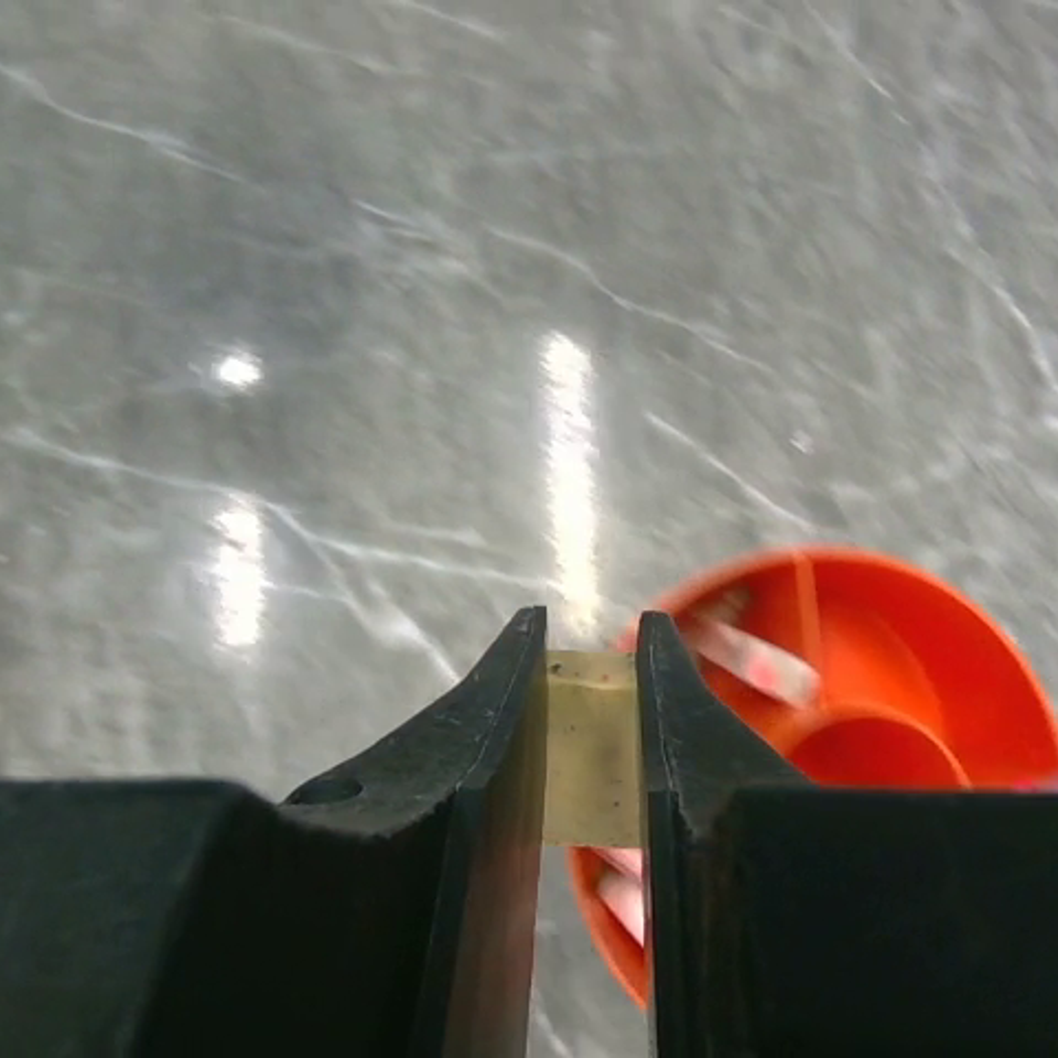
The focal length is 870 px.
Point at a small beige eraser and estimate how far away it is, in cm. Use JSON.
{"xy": [591, 761], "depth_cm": 14.1}
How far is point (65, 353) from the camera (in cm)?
33.4
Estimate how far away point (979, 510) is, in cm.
37.0
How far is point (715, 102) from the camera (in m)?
0.391
